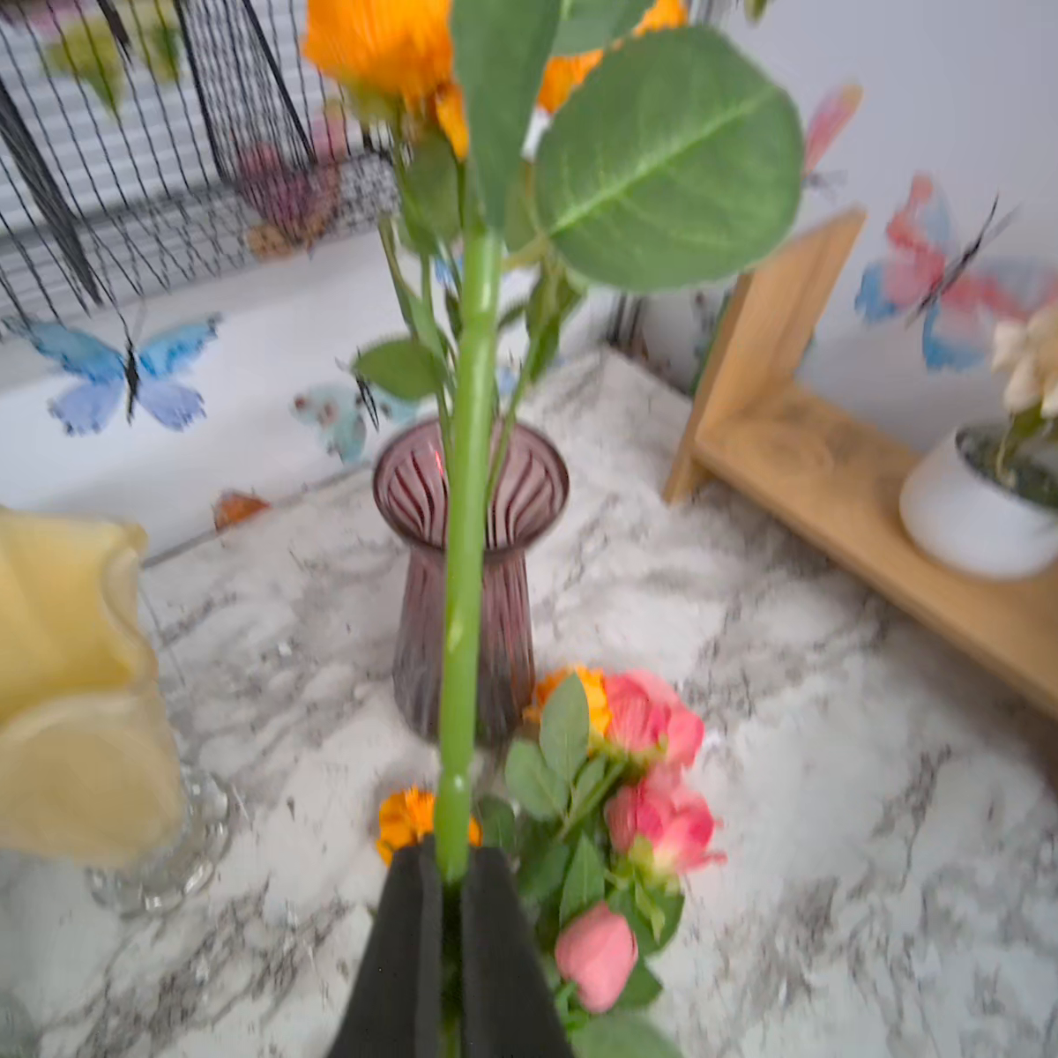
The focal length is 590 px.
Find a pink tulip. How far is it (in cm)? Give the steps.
Pixel: (595, 945)
Endpoints: (567, 980), (633, 936)
Apparent span = sqrt((633 - 567)**2 + (980 - 936)**2) = 79 px
True span ~ 4.0 cm
Depth = focal length * true span / apparent span = 590 * 4.0 / 79 = 29.9 cm
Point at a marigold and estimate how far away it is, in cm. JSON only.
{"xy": [407, 809], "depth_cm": 35.9}
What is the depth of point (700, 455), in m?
0.515
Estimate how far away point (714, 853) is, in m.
0.378
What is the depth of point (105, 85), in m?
0.359
